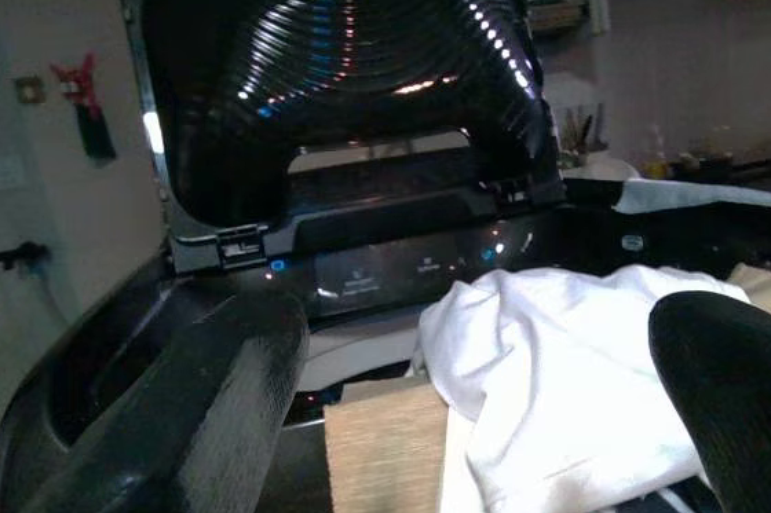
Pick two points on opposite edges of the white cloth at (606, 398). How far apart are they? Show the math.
True size ≈ 12.1 cm
Opposite edges: (569, 272), (635, 495)
Size in the image = √((635 − 569)² + (495 − 272)²) = 233 px
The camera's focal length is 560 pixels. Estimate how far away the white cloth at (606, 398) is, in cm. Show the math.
Depth = focal length × true size / size in the image = 560 × 12.1 / 233 = 29.1 cm
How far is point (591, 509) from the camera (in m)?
0.252
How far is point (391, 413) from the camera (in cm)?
27.0
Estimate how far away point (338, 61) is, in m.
0.578
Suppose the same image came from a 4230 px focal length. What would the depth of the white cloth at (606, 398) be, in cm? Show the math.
Depth = focal length × true size / size in the image = 4230 × 12.1 / 233 = 219.7 cm
